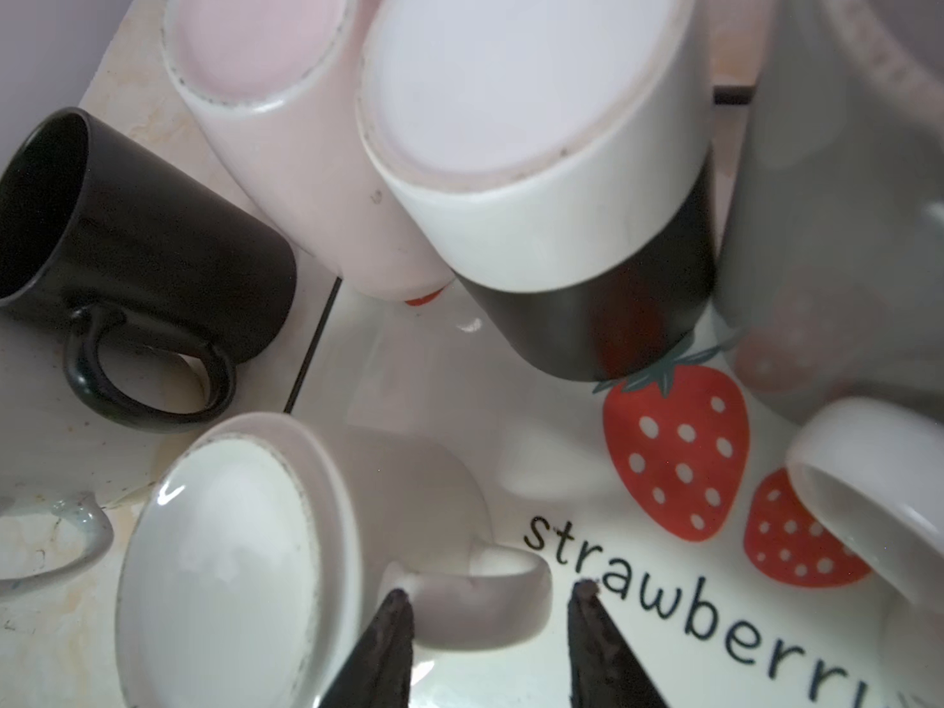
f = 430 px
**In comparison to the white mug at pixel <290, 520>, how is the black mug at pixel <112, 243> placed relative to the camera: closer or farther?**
farther

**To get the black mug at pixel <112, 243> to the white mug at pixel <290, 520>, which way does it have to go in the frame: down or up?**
down

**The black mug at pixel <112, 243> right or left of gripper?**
left

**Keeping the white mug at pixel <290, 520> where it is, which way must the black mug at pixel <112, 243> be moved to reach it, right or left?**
right

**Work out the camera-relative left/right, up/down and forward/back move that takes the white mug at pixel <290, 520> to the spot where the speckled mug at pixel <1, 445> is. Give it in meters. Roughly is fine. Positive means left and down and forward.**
(0.14, 0.00, 0.06)

